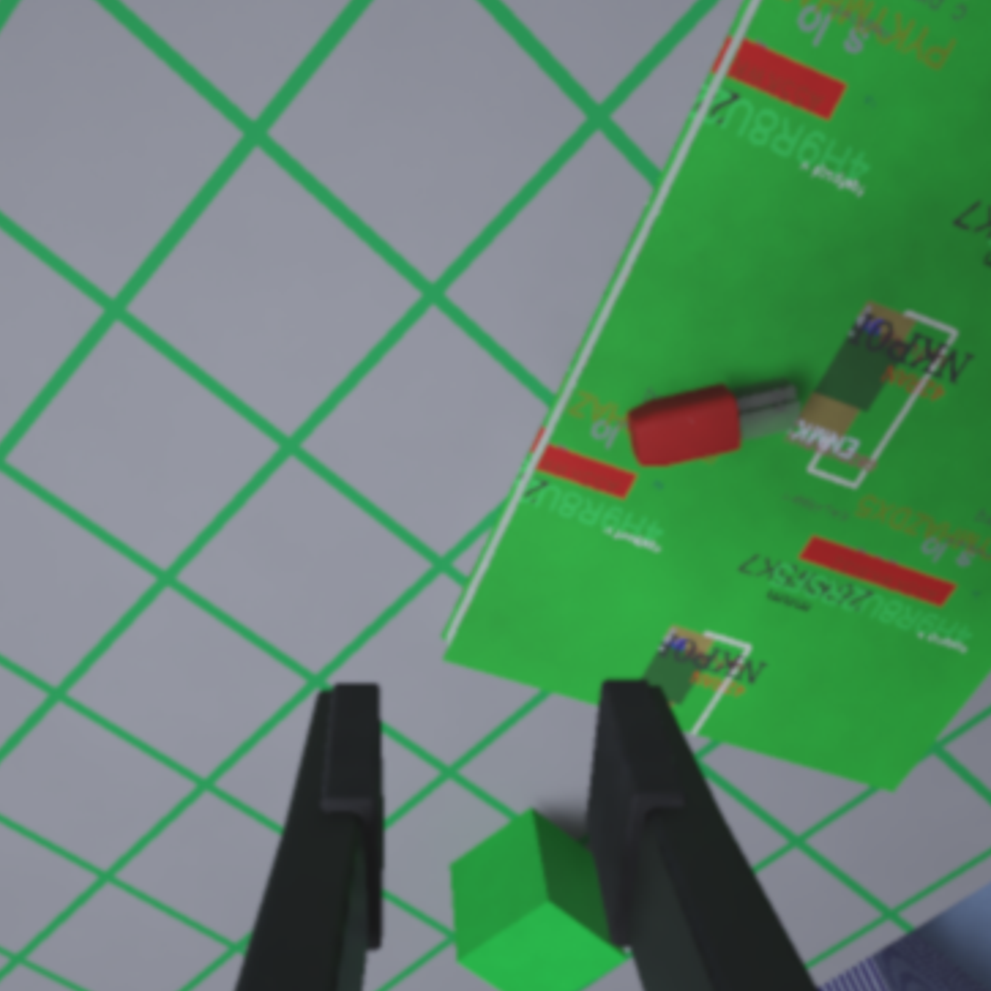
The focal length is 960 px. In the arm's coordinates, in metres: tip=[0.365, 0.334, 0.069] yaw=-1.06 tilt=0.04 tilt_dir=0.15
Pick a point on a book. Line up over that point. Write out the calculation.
Book: at (935, 285)
Where the gripper would land: (438, 385)
Gap right in the picture ≈ 0.120 m
Gap up in the picture ≈ 0.028 m
Picture right, in the arm's axes = (cos(yaw), sin(yaw)) = (cos(-1.06), sin(-1.06)) = (0.489, -0.872)
Picture up, in the arm's axes = (-sin(yaw), cos(yaw)) = (0.872, 0.489)
Move = gap right · picture right + gap up · picture up = 0.120 · (0.489, -0.872) + 0.028 · (0.872, 0.489) = (0.083, -0.091) m
New position = tip + move = (0.365, 0.334) + (0.083, -0.091) = (0.448, 0.243) m
Length of the move = √(0.083² + (-0.091)²) = 0.123 m
Lined up to begin with (within 0.02 m)? 0.123 ≥ 0.02, so no
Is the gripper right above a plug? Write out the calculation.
Plug: at (711, 421)
Where the gripper would land: (438, 385)
Gap right in the picture ≈ 0.065 m
Gap up in the picture ≈ -0.001 m
Picture right, in the arm's axes = (cos(yaw), sin(yaw)) = (cos(-1.06), sin(-1.06)) = (0.489, -0.872)
Picture up, in the arm's axes = (-sin(yaw), cos(yaw)) = (0.872, 0.489)
Move = gap right · picture right + gap up · picture up = 0.065 · (0.489, -0.872) + (-0.001) · (0.872, 0.489) = (0.031, -0.057) m
New position = tip + move = (0.365, 0.334) + (0.031, -0.057) = (0.396, 0.277) m
Length of the move = √(0.031² + (-0.057)²) = 0.065 m
Lined up (within 0.02 m)? 0.065 ≥ 0.02, so no
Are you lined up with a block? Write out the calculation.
Block: at (530, 913)
Where the gripper would land: (438, 385)
Gap right in the picture ≈ 0.027 m
Gap up in the picture ≈ -0.157 m
Picture right, in the arm's axes = (cos(yaw), sin(yaw)) = (cos(-1.06), sin(-1.06)) = (0.489, -0.872)
Picture up, in the arm's axes = (-sin(yaw), cos(yaw)) = (0.872, 0.489)
Move = gap right · picture right + gap up · picture up = 0.027 · (0.489, -0.872) + (-0.157) · (0.872, 0.489) = (-0.124, -0.100) m
New position = tip + move = (0.365, 0.334) + (-0.124, -0.100) = (0.241, 0.234) m
Length of the move = √((-0.124)² + (-0.100)²) = 0.159 m
Lined up (within 0.02 m)? 0.159 ≥ 0.02, so no
